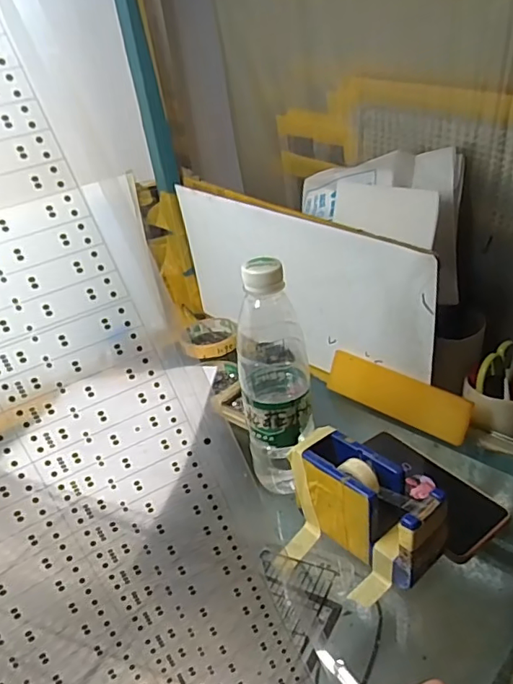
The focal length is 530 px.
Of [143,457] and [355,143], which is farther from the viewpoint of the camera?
[355,143]

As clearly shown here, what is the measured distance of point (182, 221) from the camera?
2.689 ft

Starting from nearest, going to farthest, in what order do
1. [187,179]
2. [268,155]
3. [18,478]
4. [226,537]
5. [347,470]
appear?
[18,478], [226,537], [347,470], [187,179], [268,155]

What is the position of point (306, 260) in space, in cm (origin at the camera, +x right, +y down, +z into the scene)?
(6.3, -9.6, 64.5)

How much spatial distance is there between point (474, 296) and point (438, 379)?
11.4cm

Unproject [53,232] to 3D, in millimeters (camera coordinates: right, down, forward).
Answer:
(-76, -41, 222)

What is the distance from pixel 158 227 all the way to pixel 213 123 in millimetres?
280

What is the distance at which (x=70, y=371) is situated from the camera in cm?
22.3

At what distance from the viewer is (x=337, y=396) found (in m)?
0.680

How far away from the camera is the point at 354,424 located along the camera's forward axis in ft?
2.221

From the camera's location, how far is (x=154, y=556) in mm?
234

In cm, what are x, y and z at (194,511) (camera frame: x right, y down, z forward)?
(-2.7, 7.7, 23.8)

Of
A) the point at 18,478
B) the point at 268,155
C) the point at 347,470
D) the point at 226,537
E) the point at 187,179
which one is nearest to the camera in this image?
the point at 18,478

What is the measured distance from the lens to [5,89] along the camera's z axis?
218mm

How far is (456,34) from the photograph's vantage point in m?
0.553

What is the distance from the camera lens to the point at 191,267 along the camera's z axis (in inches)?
33.62

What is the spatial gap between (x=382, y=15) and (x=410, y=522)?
22.16 inches

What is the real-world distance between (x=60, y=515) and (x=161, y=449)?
46 mm

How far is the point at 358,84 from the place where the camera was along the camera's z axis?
68.7 centimetres

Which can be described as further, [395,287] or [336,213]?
[336,213]

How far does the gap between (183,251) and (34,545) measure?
0.664m

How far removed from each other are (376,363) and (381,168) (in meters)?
0.233

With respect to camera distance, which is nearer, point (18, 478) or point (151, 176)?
point (18, 478)
